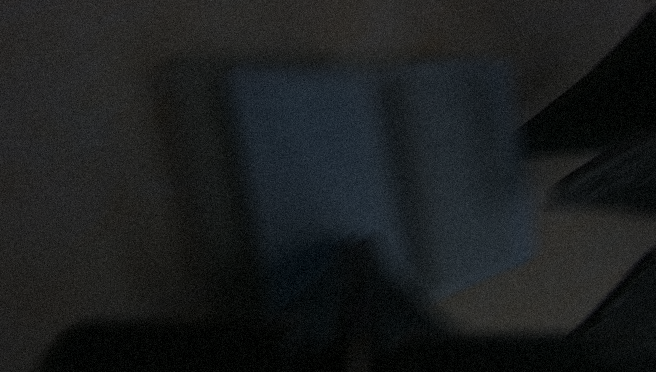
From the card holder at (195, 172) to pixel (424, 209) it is 9 centimetres.
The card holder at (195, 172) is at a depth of 14 centimetres.
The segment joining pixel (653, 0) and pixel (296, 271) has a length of 37 centimetres.
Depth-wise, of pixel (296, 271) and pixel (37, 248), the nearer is pixel (37, 248).
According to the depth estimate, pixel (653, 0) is 32 centimetres from the camera.
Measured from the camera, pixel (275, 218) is 14 centimetres away.
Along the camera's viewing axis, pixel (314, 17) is 16 centimetres out.
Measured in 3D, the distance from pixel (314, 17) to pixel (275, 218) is 8 centimetres.
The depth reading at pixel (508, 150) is 18 centimetres.
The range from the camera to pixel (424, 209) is 17 centimetres.
